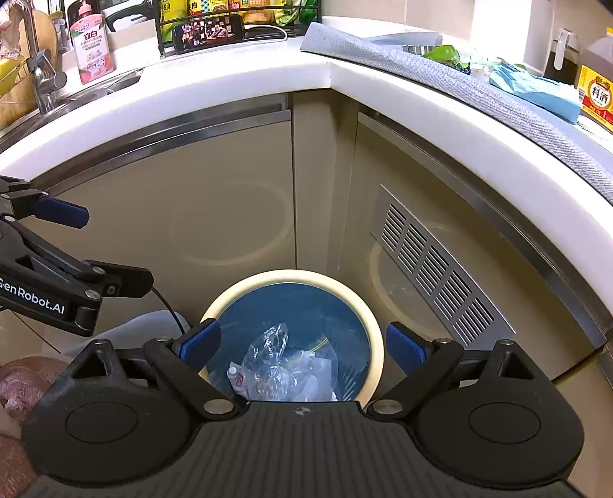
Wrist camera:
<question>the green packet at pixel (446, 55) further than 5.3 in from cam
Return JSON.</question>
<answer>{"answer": true}</answer>
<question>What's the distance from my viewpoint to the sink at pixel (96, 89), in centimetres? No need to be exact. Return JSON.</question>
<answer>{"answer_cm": 43}</answer>
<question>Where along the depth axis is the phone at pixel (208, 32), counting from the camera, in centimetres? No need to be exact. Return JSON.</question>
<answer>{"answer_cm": 48}</answer>
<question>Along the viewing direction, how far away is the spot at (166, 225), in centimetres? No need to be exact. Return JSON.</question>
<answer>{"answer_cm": 37}</answer>
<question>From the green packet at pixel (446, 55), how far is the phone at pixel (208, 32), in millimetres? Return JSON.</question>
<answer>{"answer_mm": 510}</answer>
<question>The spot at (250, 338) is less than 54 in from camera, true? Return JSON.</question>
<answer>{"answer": true}</answer>
